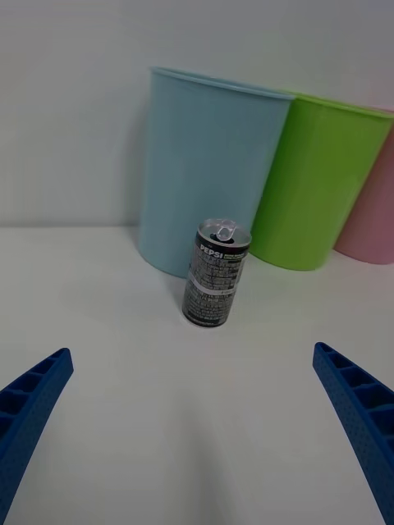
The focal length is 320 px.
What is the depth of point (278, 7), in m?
0.410
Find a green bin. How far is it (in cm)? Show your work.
Position in the image: (320, 193)
Endpoints: (292, 269), (344, 105)
Size in pixels = sqrt((344 - 292)^2 + (269 - 105)^2) = 172 px
Real size ≈ 22.2 cm
Depth = focal length * real size / size in pixels = 320 * 22.2 / 172 = 41.3 cm
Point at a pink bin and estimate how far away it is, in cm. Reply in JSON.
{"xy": [369, 213], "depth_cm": 50.6}
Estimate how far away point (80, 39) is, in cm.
36.0
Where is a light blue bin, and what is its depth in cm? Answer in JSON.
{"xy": [205, 164], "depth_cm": 33.6}
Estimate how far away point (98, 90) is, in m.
0.392
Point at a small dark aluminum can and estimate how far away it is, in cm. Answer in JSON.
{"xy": [215, 274], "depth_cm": 30.3}
